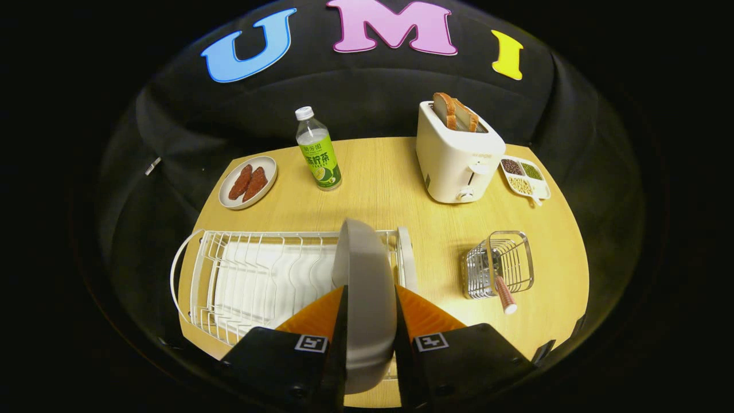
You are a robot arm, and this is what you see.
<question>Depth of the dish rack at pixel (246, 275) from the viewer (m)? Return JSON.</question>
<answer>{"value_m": 0.290}</answer>
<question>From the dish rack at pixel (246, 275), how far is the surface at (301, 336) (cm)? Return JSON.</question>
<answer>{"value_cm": 32.0}</answer>
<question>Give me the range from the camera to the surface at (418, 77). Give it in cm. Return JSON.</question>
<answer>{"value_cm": 37.6}</answer>
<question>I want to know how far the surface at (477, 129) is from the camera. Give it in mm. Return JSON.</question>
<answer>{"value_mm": 269}</answer>
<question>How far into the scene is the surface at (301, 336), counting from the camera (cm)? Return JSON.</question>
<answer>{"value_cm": 6.3}</answer>
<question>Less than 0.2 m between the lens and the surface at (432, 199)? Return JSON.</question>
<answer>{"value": false}</answer>
